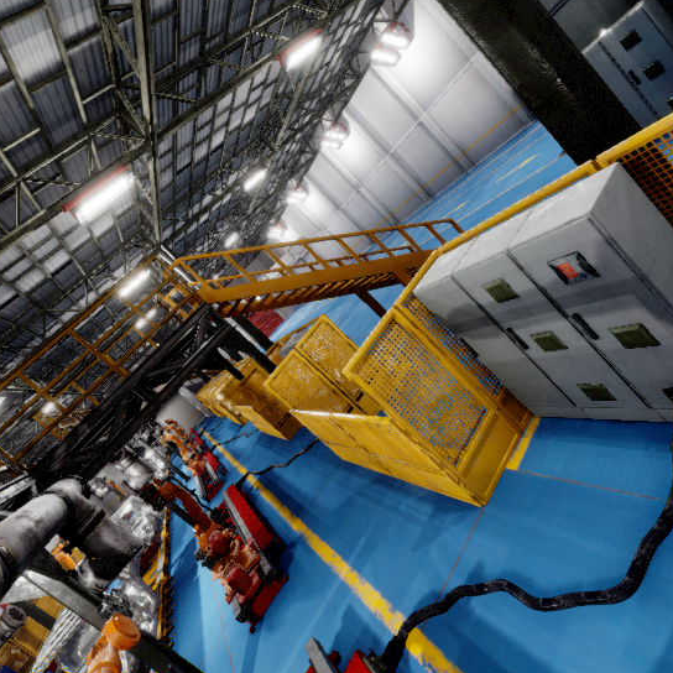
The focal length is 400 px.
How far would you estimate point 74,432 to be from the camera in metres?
6.72

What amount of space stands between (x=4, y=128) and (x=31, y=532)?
7.68 metres

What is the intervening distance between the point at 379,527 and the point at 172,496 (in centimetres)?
371

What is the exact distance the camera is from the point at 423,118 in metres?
21.3

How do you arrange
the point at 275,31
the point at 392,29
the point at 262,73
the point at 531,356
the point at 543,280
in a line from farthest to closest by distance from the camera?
1. the point at 392,29
2. the point at 262,73
3. the point at 275,31
4. the point at 531,356
5. the point at 543,280

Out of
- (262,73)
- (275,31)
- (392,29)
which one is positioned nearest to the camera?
(275,31)

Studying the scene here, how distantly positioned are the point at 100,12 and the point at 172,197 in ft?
32.8

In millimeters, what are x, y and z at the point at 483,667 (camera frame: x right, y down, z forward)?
(1197, 2701, 3396)

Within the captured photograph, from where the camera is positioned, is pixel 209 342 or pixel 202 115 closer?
pixel 209 342

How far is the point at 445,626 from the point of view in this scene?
3.90 metres

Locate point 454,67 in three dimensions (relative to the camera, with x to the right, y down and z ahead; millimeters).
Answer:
(5680, -12997, 18617)

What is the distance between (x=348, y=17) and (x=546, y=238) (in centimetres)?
1918

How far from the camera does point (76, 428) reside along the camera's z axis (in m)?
6.70

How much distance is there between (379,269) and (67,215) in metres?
9.24

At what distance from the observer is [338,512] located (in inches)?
270

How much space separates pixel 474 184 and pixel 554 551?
1801cm

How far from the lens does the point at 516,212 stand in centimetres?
378

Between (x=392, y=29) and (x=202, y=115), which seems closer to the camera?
(x=202, y=115)

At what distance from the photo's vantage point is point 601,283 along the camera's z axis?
2920mm

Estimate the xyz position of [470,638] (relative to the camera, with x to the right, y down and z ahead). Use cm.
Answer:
(118, 265, 364)

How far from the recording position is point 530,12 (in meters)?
3.37

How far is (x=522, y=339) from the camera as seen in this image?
12.9 feet

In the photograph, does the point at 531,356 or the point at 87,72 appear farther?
the point at 87,72
